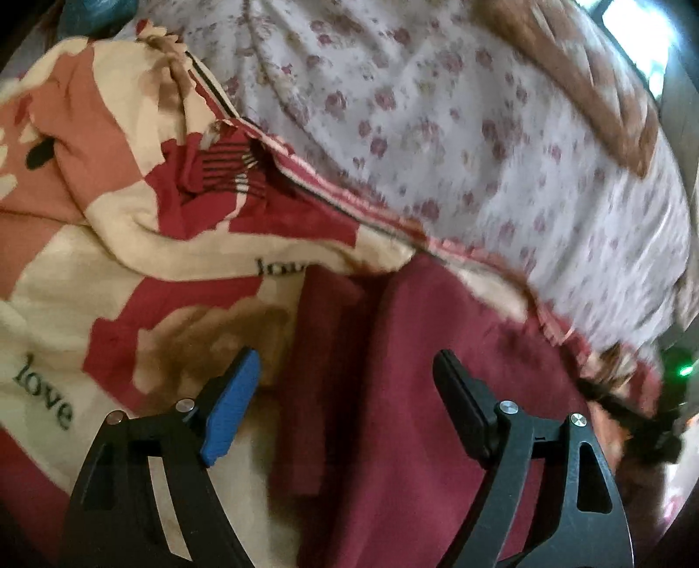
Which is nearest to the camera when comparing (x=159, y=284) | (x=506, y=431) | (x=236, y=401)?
(x=506, y=431)

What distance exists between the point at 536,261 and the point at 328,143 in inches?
12.49

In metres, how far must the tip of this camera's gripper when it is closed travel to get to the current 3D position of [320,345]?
0.026

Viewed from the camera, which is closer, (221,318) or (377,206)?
(221,318)

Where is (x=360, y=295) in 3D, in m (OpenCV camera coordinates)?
(0.010, 0.005, 0.180)

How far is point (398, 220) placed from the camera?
0.295 meters

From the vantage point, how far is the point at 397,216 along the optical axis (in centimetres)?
29.7

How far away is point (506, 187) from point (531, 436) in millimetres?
313

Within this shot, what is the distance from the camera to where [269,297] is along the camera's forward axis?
0.187m

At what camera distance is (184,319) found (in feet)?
0.520

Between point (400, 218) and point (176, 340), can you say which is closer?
point (176, 340)

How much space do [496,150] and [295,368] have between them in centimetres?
32.2

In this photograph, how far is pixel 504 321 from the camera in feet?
0.987

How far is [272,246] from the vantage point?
0.226 meters

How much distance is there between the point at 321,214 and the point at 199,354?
18.2 cm

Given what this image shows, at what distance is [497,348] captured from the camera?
26.0 cm

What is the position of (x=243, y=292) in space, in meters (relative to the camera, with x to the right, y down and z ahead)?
(-0.074, 0.003, 0.186)

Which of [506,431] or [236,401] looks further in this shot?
[236,401]

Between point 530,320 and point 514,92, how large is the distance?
31.6 cm

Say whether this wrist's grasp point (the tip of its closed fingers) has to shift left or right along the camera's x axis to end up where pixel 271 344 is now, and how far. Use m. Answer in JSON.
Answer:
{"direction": "left", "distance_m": 0.046}

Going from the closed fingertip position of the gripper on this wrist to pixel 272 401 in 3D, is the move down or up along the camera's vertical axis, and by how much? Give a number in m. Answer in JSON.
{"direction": "down", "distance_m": 0.030}

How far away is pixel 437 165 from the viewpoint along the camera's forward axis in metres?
0.274

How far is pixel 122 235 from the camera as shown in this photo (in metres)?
0.142

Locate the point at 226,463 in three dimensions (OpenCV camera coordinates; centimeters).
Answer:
(-6.2, 9.2, 10.9)

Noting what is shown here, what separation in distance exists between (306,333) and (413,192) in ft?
0.694

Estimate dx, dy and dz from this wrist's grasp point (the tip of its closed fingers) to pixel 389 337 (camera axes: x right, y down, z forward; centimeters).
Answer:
(2.6, -0.5, 2.7)

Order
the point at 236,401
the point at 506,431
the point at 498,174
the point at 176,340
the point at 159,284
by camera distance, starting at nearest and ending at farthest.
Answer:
the point at 506,431, the point at 236,401, the point at 176,340, the point at 159,284, the point at 498,174
